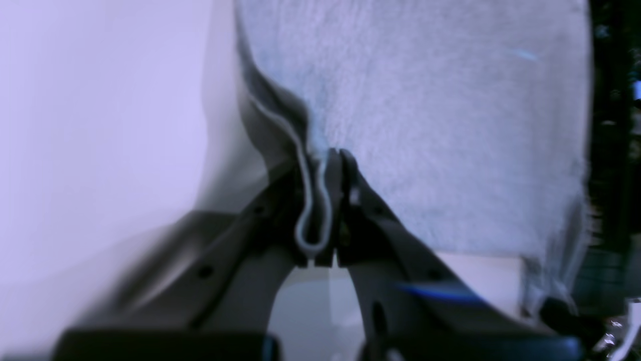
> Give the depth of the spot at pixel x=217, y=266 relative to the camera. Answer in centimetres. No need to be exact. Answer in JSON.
{"value_cm": 6}
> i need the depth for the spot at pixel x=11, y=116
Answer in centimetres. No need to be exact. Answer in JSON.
{"value_cm": 9}
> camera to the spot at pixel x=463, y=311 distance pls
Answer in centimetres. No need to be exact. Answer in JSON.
{"value_cm": 5}
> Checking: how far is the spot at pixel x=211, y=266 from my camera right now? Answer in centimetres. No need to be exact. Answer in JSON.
{"value_cm": 6}
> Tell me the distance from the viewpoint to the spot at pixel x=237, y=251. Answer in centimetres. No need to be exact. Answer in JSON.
{"value_cm": 7}
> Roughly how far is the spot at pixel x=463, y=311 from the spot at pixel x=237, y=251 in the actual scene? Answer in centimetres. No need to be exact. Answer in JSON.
{"value_cm": 5}
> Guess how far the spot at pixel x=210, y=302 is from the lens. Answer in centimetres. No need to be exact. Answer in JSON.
{"value_cm": 6}
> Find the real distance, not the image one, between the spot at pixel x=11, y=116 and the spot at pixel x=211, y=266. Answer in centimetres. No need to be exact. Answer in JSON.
{"value_cm": 9}
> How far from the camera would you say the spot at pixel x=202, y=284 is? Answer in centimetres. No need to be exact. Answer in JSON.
{"value_cm": 6}
